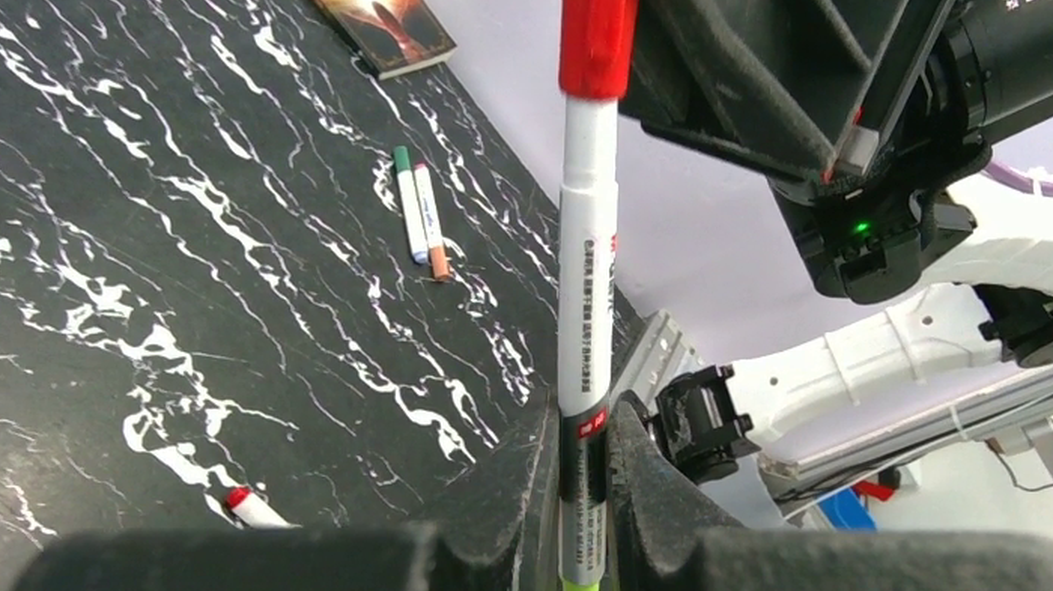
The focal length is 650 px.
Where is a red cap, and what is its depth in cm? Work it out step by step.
Position in the image: (614, 14)
Opposite edges: (561, 30), (633, 32)
Apparent size = sqrt((633 - 561)**2 + (32 - 30)**2) = 72 px
True size ~ 1.1 cm
Distance = focal length * true size / apparent size = 650 * 1.1 / 72 = 9.9 cm
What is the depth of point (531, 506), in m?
0.084
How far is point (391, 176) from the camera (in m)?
0.574
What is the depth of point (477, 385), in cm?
53.2
